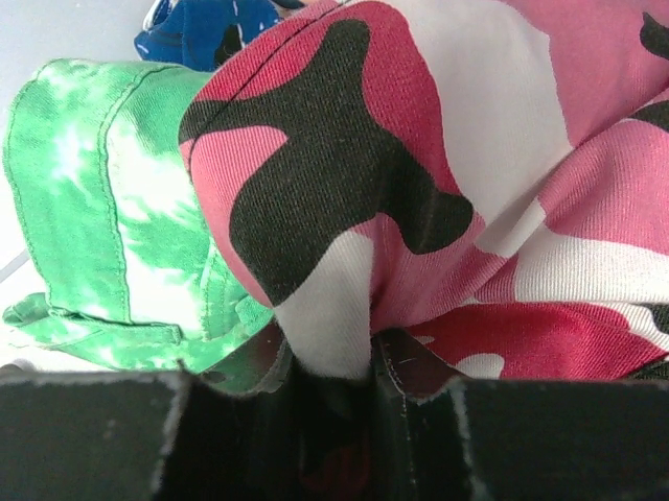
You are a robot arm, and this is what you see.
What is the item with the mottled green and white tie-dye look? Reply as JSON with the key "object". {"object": "piece of fabric, possibly a garment"}
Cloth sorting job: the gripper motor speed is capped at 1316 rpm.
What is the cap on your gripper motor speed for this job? 1316 rpm
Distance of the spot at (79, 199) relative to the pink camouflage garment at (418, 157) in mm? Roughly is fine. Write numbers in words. One hundred twenty-three millimetres
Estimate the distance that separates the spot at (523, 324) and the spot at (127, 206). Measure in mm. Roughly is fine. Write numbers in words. One hundred thirty-seven millimetres
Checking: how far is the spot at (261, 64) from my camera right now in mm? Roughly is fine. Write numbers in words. Eighty-six millimetres
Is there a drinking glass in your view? No, there is no drinking glass in view.
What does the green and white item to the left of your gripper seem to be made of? It seems to be made of woven cloth with stitched seams.
